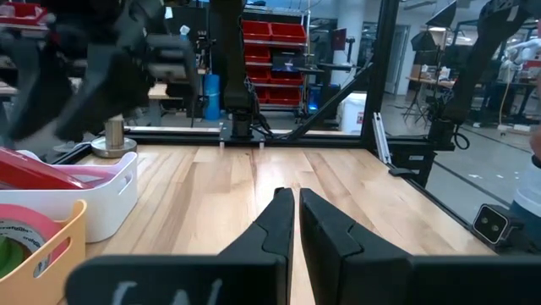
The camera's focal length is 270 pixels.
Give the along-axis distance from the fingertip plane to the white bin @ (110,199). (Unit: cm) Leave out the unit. 22.0
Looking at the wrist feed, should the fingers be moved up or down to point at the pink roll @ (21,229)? down
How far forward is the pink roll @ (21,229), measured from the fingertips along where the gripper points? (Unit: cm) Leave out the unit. 13.3
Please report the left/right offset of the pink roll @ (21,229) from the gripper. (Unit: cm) 26.4 to the left
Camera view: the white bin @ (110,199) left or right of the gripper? left
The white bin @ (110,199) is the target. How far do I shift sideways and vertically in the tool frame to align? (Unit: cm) 22.6 to the left; 12.3 down
